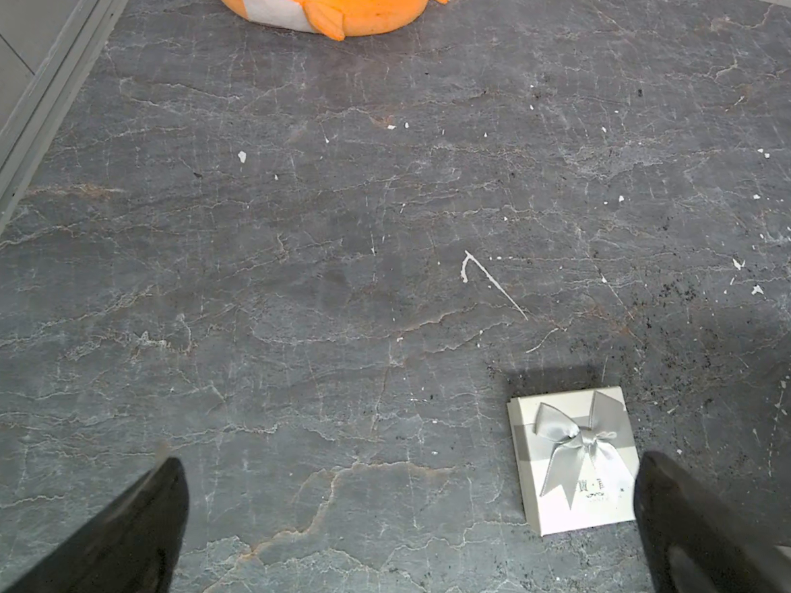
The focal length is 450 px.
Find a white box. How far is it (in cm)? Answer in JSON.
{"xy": [595, 509], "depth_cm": 28.0}
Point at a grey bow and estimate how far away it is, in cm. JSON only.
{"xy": [582, 441], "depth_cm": 29.0}
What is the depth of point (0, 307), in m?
0.314
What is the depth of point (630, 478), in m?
0.288
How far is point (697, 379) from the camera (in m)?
0.354
